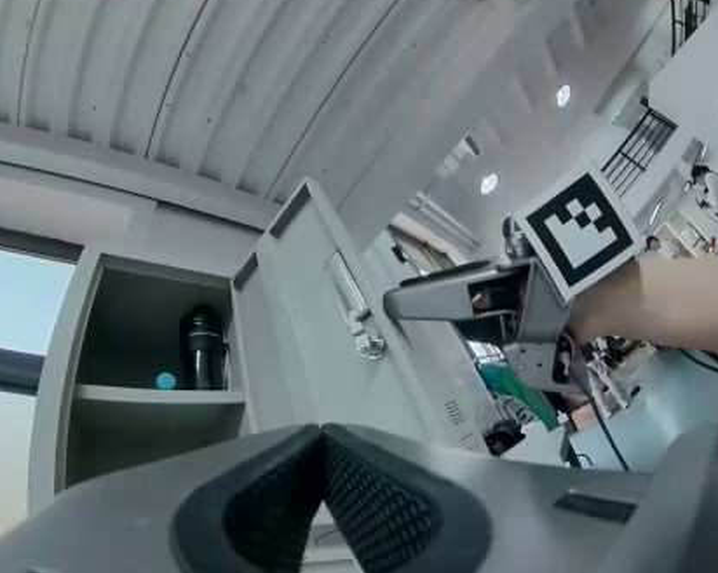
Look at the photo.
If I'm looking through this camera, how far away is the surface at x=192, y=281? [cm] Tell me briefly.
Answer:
The range from the camera to the surface at x=192, y=281 is 42.8 centimetres.
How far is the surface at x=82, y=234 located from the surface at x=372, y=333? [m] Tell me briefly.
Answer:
The estimated distance from the surface at x=372, y=333 to the surface at x=82, y=234 is 1.452 metres.
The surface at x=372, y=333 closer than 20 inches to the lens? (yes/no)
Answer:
Yes
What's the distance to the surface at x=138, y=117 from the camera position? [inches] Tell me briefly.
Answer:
The surface at x=138, y=117 has a depth from the camera of 33.3 inches.
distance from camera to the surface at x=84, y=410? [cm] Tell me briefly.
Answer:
In camera coordinates, the surface at x=84, y=410 has a depth of 22.9 centimetres.
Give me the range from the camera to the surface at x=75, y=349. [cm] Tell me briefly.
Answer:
The camera is separated from the surface at x=75, y=349 by 20.7 centimetres.
